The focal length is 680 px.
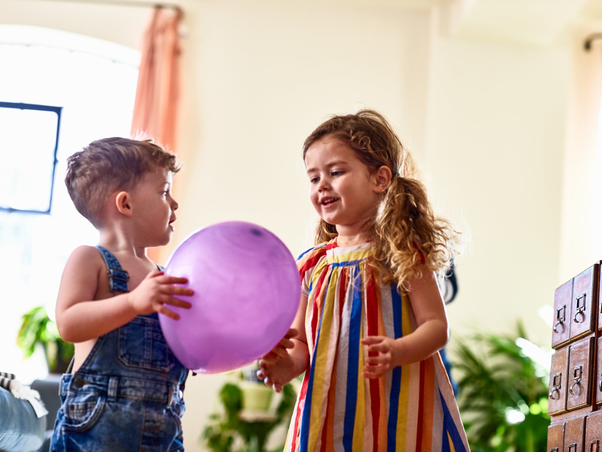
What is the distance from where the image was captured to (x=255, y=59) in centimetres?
506

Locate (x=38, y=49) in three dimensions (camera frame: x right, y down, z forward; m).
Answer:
(-2.02, -1.36, 5.17)

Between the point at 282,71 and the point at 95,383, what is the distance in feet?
13.4

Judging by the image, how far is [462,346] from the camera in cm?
443

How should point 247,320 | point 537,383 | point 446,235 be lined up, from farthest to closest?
point 537,383 > point 446,235 > point 247,320

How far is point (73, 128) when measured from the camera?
5.13m

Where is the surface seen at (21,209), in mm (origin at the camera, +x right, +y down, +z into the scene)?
(-2069, -124, 4979)

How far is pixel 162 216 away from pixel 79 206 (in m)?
0.18

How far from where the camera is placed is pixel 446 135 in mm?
4851

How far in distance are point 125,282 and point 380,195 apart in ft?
2.08

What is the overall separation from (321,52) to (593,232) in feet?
7.87

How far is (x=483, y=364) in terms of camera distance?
4482 mm

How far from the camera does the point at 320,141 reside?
1.60 m

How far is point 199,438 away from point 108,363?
11.5 feet

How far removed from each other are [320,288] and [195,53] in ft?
12.7

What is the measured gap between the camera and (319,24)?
16.9ft

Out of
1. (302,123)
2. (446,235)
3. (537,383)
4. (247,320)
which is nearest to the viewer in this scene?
(247,320)

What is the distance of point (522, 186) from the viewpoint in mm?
4825

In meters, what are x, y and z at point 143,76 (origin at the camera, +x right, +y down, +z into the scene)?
(-1.13, -1.07, 4.86)

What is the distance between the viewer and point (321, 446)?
1.40 m

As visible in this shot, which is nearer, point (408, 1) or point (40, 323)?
point (40, 323)

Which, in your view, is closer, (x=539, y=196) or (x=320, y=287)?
(x=320, y=287)

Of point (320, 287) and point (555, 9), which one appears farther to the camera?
point (555, 9)
